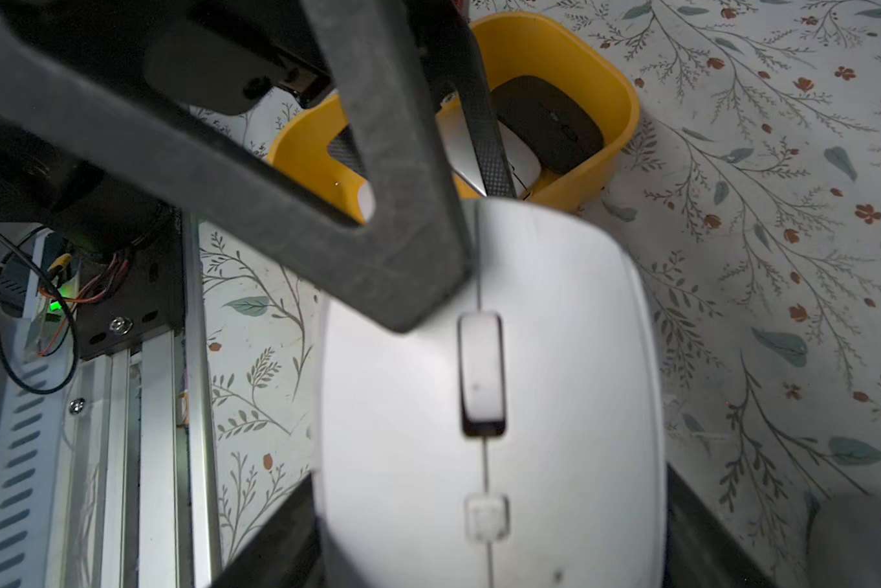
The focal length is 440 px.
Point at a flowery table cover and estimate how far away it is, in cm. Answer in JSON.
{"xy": [869, 207], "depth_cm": 31.5}
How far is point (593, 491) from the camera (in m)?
0.063
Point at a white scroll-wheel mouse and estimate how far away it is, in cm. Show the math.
Pixel: (489, 487)
Edge pixels: (321, 412), (660, 412)
Size in the image = 660 - 321 = 339 px
Physical size ≈ 5.1 cm
Depth = focal length × physical size / size in the image = 440 × 5.1 / 339 = 6.6 cm
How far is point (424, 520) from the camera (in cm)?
6.2
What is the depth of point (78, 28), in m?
0.062
